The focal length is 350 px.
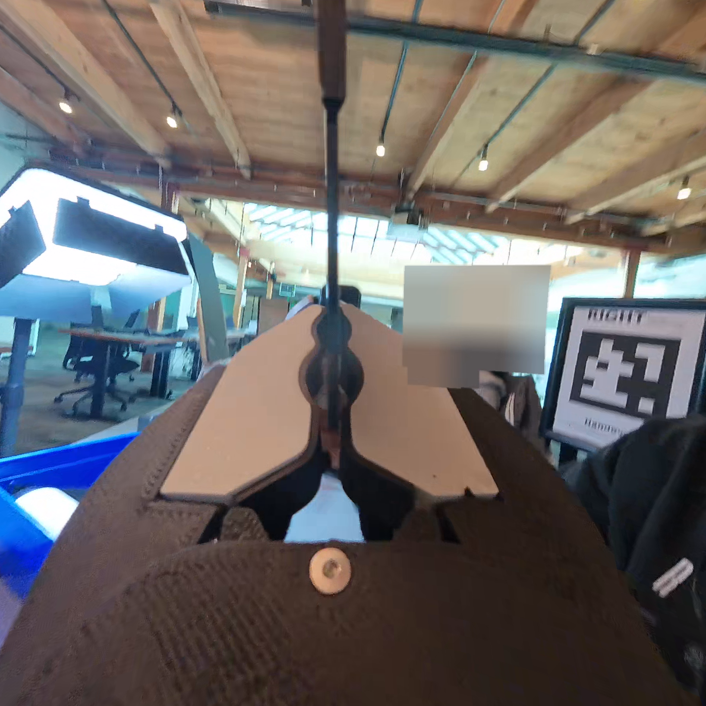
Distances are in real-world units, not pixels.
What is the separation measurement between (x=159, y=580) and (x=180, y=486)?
18mm

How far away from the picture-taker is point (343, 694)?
4.2cm

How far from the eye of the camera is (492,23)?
2.494 metres

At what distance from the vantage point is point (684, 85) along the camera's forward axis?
116.48 inches

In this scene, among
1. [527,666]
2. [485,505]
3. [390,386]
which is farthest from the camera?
[390,386]

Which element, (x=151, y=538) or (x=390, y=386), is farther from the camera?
(x=390, y=386)

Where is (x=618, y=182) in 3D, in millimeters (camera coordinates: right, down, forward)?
(3267, -2138, 4408)

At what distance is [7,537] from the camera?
35.8cm

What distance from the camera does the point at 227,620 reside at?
46 mm

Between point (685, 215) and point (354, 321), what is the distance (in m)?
6.705

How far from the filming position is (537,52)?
2.224 metres

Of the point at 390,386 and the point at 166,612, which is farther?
the point at 390,386

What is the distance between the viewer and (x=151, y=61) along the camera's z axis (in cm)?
315.8

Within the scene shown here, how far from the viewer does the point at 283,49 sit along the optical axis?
2.900 meters

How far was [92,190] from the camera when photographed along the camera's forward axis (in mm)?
410

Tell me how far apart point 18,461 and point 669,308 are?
102.7 centimetres

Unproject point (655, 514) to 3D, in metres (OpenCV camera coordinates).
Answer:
(0.270, 0.143, 0.341)

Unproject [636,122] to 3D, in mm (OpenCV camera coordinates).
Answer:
(2752, -2274, 3447)

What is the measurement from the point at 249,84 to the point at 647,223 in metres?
5.492

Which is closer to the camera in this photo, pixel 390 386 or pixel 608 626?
pixel 608 626

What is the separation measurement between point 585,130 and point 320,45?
14.482 ft

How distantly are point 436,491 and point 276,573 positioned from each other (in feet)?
0.103

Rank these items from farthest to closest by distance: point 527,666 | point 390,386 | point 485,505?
point 390,386 > point 485,505 > point 527,666
